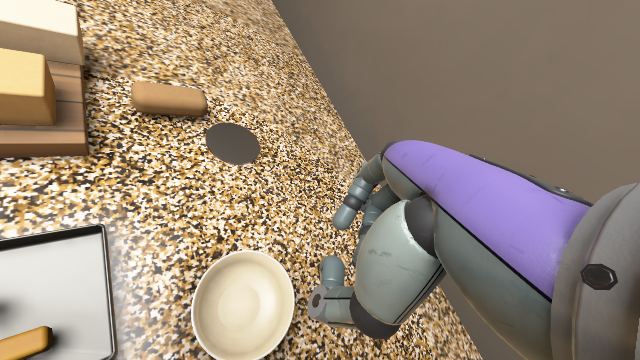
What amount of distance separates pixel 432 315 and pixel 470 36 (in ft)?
1.946

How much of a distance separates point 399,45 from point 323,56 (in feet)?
1.045

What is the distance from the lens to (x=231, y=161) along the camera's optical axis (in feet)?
1.380

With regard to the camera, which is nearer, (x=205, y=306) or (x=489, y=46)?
(x=205, y=306)

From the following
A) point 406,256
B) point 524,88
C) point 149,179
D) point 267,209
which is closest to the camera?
point 406,256

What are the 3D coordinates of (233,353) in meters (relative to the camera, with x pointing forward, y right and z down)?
(0.264, -0.097, 0.194)

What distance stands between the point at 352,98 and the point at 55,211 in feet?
2.378

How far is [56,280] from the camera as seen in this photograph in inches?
9.41

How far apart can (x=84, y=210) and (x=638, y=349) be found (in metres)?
0.411

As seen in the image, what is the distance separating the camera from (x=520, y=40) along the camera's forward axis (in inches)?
17.76

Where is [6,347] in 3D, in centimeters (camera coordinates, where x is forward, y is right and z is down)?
(19.1, -25.5, 13.6)

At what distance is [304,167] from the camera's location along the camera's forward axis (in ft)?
1.686

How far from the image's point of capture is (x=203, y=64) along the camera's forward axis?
52.9cm

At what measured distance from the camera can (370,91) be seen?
0.725m

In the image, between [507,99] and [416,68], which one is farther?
[416,68]

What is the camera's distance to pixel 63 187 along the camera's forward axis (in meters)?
0.285

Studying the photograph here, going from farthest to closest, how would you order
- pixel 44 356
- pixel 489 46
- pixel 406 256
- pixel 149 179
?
pixel 489 46
pixel 149 179
pixel 44 356
pixel 406 256

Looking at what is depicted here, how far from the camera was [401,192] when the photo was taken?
0.322ft

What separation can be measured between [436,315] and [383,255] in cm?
51.2

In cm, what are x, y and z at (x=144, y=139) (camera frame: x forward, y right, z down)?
(36.7, -27.4, -6.3)

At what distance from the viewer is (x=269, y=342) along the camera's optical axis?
0.278 m

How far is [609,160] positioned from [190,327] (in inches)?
26.15

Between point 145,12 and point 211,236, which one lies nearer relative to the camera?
point 211,236
